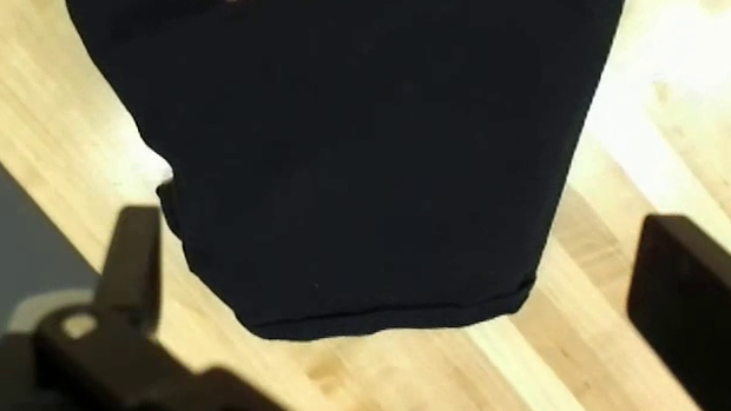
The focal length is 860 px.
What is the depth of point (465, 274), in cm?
49.6
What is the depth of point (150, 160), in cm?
54.9
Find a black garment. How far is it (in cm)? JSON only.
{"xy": [383, 115], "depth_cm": 47.7}
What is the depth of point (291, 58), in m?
0.480
